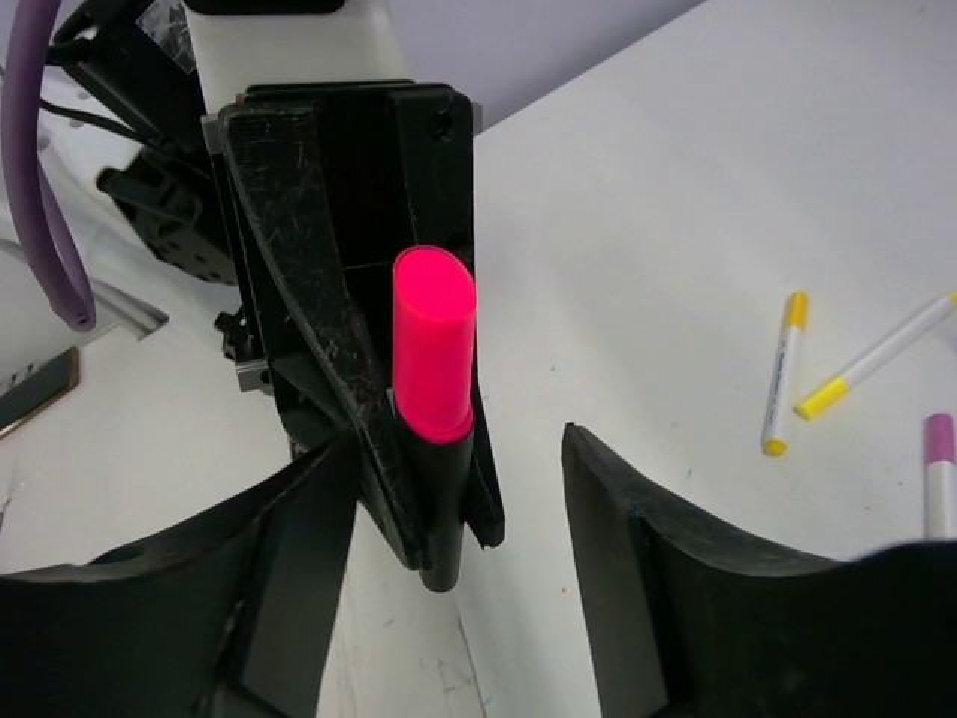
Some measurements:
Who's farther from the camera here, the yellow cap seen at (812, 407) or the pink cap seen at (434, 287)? yellow cap
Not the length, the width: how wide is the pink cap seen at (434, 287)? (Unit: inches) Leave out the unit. 0.6
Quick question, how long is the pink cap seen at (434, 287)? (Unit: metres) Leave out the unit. 0.043
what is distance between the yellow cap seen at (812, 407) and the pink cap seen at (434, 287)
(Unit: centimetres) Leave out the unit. 34.2
